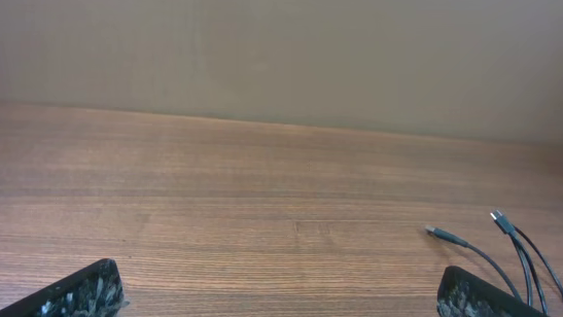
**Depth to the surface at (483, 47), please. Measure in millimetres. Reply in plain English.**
The distance from the camera to the surface at (483, 47) is 594 millimetres.

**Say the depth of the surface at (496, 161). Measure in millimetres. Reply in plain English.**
The surface at (496, 161) is at a depth of 603 millimetres.

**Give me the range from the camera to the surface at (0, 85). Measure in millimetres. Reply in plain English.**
The estimated depth of the surface at (0, 85) from the camera is 554 millimetres.

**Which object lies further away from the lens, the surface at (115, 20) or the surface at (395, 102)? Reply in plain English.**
Of the surface at (115, 20) and the surface at (395, 102), the more remote from the camera is the surface at (395, 102).

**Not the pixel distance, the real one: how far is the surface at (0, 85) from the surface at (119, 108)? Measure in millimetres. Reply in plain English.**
A straight line from the surface at (0, 85) to the surface at (119, 108) would be 187 millimetres long.

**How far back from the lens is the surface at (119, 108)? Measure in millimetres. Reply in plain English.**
Measured from the camera, the surface at (119, 108) is 593 millimetres away.

